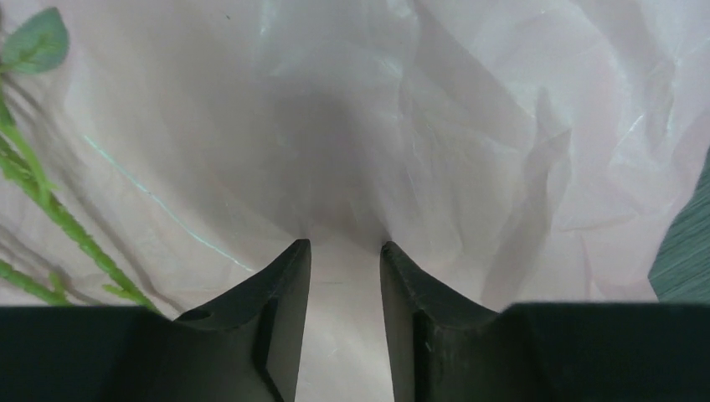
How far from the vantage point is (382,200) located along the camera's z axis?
0.154 metres

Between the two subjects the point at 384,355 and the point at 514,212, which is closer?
the point at 514,212

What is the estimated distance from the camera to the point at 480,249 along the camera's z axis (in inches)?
6.27

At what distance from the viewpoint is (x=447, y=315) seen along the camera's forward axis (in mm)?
73

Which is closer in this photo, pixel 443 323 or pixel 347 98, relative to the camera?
pixel 443 323

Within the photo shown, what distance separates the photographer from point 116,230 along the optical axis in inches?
6.68

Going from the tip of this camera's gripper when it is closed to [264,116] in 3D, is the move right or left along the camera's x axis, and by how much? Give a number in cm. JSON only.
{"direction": "left", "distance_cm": 3.1}

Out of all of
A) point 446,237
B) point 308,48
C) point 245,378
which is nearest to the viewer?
point 245,378

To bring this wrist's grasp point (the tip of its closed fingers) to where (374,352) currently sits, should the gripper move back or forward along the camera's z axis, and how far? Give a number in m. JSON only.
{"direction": "forward", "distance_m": 0.036}

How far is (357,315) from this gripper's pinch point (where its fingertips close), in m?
0.046

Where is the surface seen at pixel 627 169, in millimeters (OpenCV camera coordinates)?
(109, -14, 141)

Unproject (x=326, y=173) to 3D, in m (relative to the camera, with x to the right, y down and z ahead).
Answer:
(-0.010, -0.013, 0.152)

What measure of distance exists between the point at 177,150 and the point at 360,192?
0.080 meters

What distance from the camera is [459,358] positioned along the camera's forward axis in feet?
0.165

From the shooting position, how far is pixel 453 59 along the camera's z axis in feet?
0.439

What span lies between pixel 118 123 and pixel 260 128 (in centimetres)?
6.1

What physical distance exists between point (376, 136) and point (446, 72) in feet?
0.117

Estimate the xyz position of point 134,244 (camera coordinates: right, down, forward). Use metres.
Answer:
(-0.103, 0.018, 0.172)

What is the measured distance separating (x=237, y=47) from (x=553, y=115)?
124 mm

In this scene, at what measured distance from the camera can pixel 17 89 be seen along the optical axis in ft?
0.491

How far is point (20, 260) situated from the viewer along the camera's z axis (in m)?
0.180

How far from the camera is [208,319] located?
69mm

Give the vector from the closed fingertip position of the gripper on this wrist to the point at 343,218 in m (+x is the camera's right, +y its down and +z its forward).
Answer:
(0.000, -0.013, 0.009)

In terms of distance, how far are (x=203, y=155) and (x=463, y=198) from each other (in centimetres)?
11.1

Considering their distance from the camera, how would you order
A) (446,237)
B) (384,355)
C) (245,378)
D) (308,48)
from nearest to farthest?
(245,378) → (308,48) → (446,237) → (384,355)
